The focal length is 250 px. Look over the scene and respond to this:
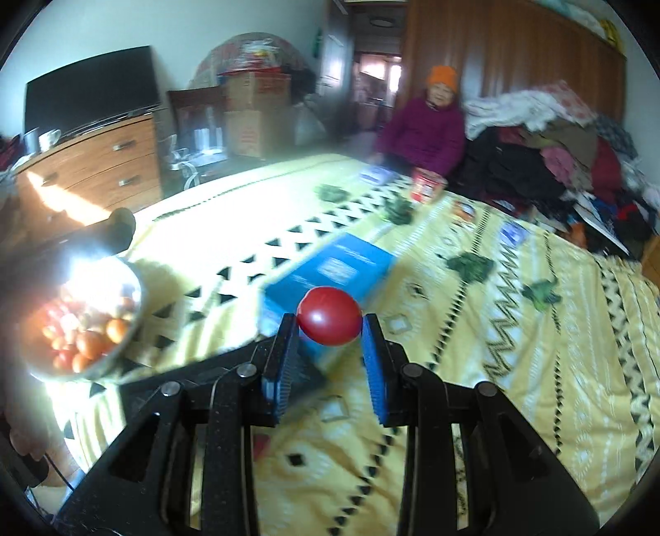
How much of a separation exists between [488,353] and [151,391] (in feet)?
1.61

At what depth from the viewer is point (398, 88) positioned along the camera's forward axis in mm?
1531

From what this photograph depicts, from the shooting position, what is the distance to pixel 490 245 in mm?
697

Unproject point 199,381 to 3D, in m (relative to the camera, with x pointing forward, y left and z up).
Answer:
(0.172, 0.103, -0.097)

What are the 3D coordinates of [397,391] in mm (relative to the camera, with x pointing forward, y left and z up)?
(72, -23, -42)

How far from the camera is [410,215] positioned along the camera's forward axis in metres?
0.76

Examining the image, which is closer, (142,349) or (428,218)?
(142,349)

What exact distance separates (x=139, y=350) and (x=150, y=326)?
0.159 ft

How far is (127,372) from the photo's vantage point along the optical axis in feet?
0.81

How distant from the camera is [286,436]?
250 millimetres

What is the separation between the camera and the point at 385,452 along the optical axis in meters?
0.24

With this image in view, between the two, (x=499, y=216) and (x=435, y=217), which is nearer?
(x=435, y=217)

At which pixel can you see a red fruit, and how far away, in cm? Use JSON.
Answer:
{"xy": [329, 315], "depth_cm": 10.9}

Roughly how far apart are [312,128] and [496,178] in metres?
1.37

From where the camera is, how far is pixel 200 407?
6.3 cm

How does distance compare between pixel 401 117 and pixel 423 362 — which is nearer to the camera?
pixel 423 362

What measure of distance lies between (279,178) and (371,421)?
2.649 ft

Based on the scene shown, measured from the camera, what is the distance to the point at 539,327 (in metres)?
0.41
